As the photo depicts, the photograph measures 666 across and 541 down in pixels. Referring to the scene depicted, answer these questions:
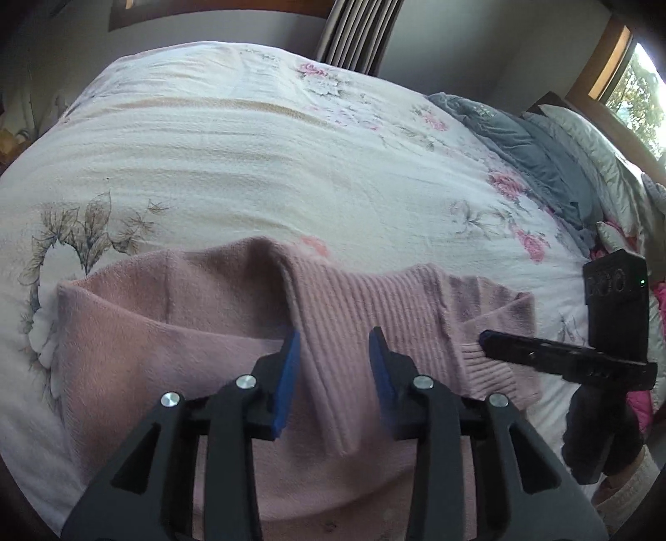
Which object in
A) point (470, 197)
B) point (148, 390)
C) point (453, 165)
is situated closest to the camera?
point (148, 390)

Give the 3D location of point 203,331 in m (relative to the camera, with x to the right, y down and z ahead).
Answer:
(-0.089, 0.039, 0.154)

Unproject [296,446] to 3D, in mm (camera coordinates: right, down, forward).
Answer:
(-26, 115, 141)

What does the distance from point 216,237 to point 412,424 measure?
0.626ft

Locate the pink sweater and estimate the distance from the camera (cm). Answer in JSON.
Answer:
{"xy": [217, 333], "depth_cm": 15.7}

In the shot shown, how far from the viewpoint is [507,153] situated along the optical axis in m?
0.691

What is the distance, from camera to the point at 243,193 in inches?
8.93

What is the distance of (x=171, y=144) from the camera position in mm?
228

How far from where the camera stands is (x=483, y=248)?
34.0 cm

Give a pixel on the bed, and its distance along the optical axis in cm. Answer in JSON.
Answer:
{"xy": [250, 158], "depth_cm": 25.7}

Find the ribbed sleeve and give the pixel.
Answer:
(375, 300)

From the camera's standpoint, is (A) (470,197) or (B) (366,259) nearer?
(B) (366,259)

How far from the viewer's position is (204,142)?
24.7cm

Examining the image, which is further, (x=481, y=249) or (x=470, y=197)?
(x=470, y=197)

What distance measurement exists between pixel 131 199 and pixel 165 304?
11.9 centimetres

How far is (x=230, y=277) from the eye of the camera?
17.4 centimetres

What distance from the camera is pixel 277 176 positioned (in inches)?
10.08

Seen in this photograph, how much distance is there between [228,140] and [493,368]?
1.355 ft

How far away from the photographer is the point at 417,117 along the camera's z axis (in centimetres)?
65.2

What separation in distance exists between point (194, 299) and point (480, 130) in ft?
3.318
